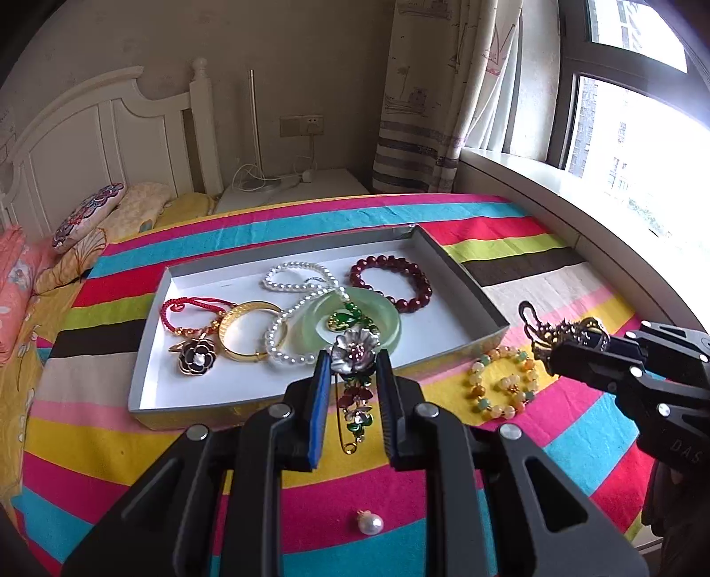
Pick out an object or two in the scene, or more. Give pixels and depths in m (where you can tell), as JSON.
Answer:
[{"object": "loose pearl", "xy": [371, 524], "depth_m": 0.108}, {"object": "white pearl strand", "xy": [271, 335]}, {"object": "pastel bead bracelet", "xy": [502, 386]}, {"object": "flower brooch", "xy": [355, 353], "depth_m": 0.123}, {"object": "gold bangle", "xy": [249, 331]}, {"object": "dark red bead bracelet", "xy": [391, 284]}]

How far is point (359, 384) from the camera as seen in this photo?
121 millimetres

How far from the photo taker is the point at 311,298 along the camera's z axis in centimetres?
24.6

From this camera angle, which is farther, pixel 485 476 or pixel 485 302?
pixel 485 302

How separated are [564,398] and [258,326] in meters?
0.275

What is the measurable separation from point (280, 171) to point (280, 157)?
0.202ft

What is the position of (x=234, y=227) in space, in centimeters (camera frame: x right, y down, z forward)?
(-17.7, -9.6, 37.0)

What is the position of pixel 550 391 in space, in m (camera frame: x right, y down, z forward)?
(0.166, 0.084, 0.176)

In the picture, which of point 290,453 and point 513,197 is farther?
point 513,197

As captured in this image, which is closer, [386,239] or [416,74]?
[386,239]

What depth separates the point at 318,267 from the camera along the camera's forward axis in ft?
0.829

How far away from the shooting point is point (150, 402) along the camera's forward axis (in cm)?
15.2

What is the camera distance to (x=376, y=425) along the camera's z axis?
166 mm

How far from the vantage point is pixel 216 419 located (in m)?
0.148

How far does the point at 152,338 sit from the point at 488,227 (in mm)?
462

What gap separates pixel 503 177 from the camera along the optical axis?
1.682 feet

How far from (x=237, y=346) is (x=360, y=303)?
0.358 ft

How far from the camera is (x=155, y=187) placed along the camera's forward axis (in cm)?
80.9
